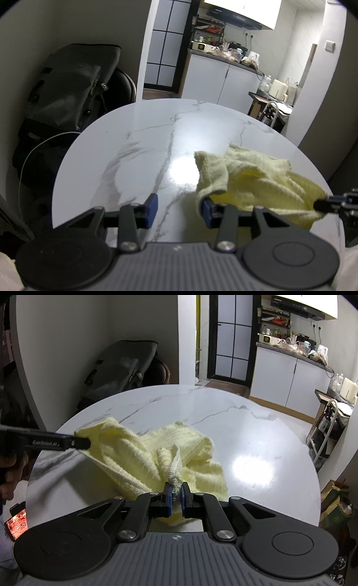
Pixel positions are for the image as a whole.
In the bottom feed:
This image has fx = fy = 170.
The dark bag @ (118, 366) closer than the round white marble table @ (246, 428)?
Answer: no
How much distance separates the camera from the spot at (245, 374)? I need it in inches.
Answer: 86.3 inches
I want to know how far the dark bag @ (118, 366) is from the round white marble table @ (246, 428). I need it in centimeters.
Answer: 67.5 centimeters
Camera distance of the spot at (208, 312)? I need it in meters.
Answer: 1.739 meters
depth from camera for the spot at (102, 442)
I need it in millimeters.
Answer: 203 millimeters
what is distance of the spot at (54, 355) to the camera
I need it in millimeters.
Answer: 570 millimeters
